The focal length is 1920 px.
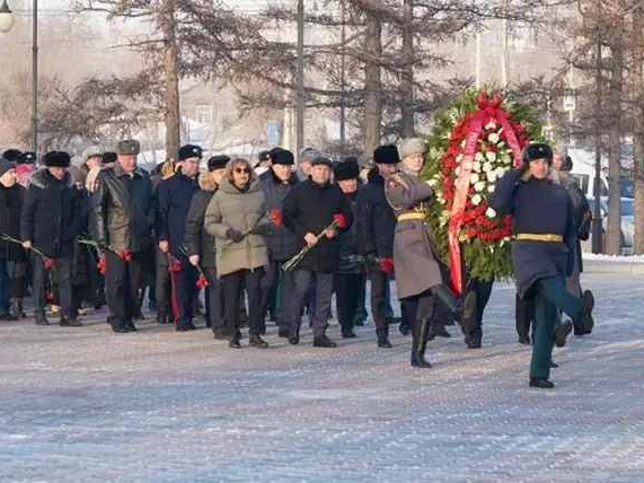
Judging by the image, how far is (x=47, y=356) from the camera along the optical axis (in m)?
16.4

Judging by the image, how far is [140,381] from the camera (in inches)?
566

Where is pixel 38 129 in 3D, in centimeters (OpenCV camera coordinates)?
(-595, -236, 4023)

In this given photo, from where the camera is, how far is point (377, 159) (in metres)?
17.4

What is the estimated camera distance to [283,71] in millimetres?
38964

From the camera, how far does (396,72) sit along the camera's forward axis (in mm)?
39483

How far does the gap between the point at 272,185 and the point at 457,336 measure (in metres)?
2.33

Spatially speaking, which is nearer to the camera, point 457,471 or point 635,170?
point 457,471

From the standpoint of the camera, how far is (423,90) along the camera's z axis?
133ft

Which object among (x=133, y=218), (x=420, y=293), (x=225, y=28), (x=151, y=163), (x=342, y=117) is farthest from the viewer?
(x=151, y=163)

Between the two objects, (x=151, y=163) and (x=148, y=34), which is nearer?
(x=148, y=34)

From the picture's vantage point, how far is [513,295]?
81.9ft

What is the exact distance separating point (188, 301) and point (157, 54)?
1912 centimetres

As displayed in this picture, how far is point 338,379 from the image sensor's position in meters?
14.6

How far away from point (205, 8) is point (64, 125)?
4455 millimetres

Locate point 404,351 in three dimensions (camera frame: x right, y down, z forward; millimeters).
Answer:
(729, 974, 16991)

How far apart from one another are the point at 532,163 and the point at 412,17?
84.5 feet

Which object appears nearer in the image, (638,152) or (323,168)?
(323,168)

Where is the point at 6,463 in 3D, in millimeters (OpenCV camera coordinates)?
(-1690, 1186, 10252)

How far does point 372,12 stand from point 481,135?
22247 mm

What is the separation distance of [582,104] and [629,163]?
5.16 meters

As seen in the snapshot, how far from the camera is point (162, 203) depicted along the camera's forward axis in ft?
63.2

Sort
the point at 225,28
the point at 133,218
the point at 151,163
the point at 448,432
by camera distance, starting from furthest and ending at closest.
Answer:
1. the point at 151,163
2. the point at 225,28
3. the point at 133,218
4. the point at 448,432
